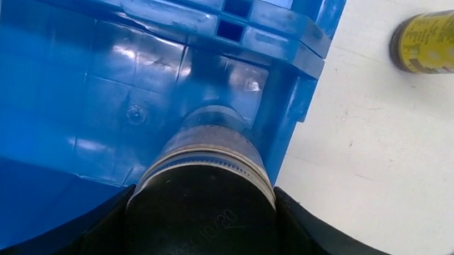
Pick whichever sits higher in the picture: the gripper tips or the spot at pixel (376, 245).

The gripper tips are higher in the picture.

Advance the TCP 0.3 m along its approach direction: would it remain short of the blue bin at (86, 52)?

no

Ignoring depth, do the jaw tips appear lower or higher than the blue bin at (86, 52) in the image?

The jaw tips are lower in the image.

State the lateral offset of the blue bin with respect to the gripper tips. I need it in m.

Around 0.094 m left.

